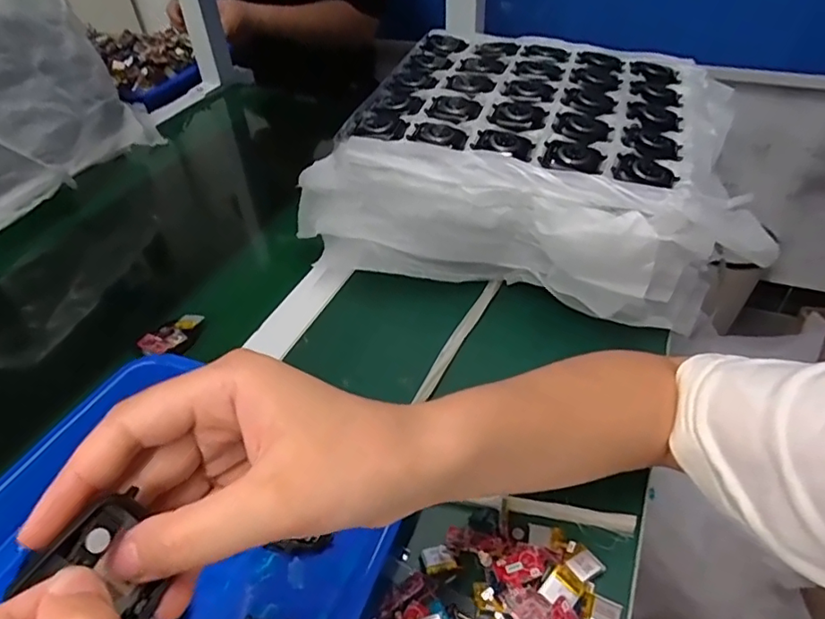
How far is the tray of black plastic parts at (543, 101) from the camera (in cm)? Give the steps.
Endpoints: (367, 99), (686, 143)
Physical size ≈ 29.2 cm
Apparent size = √((686 - 367)² + (143 - 99)²) = 322 px
Focal length ≈ 540 px
Distance = focal length · physical size / apparent size = 540 · 29.2 / 322 = 49.0 cm
